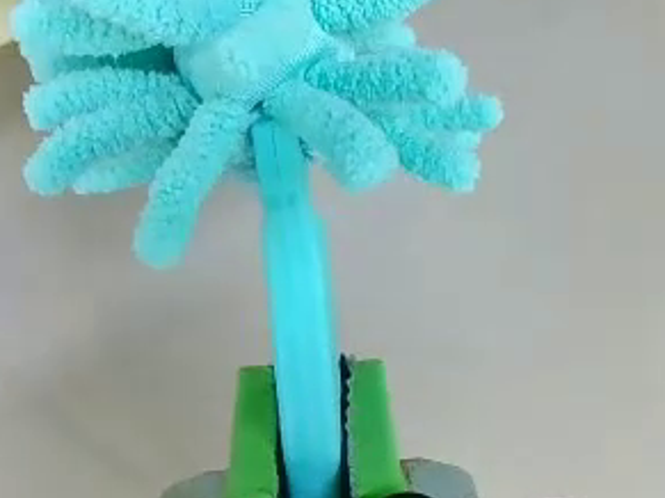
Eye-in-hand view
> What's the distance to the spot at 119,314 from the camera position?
The range from the camera to the spot at 119,314 is 12.9 inches.
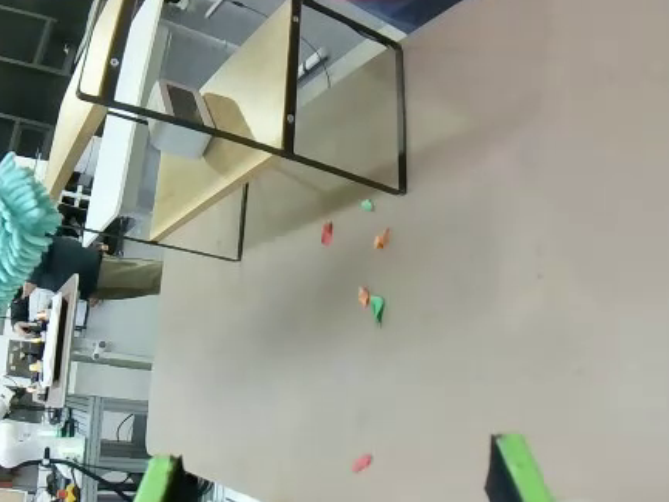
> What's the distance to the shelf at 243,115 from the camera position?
The range from the camera to the shelf at 243,115 is 24.0 inches.
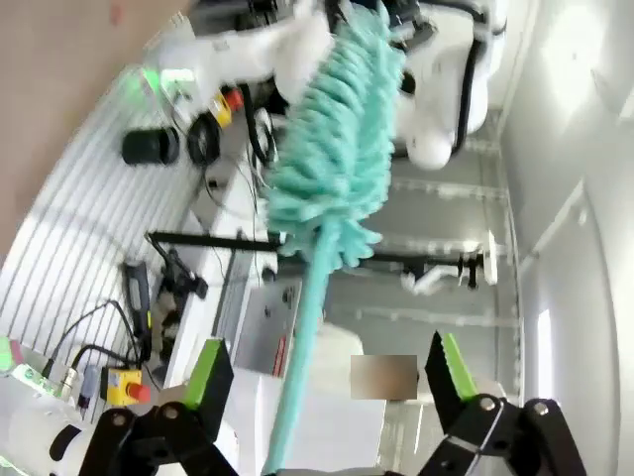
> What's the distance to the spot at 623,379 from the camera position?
The range from the camera to the spot at 623,379 is 51.5 inches.
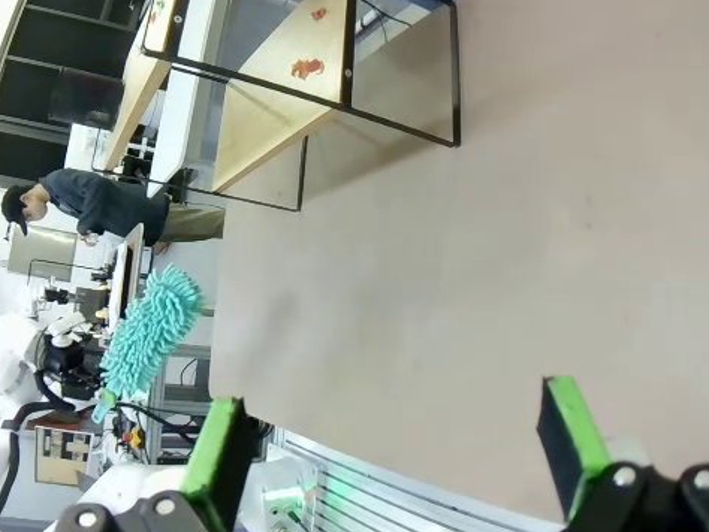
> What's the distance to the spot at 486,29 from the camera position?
The range from the camera to the spot at 486,29 is 23.6 inches.
